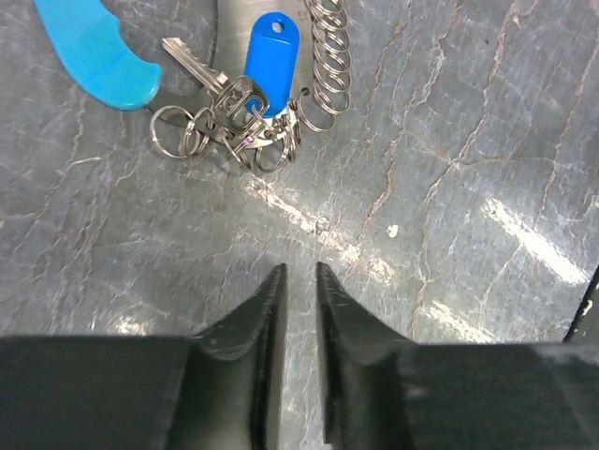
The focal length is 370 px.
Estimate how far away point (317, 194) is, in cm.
18.5
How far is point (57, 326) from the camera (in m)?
0.150
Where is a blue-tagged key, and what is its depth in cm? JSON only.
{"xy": [271, 58], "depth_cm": 16.9}
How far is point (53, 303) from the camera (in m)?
0.150
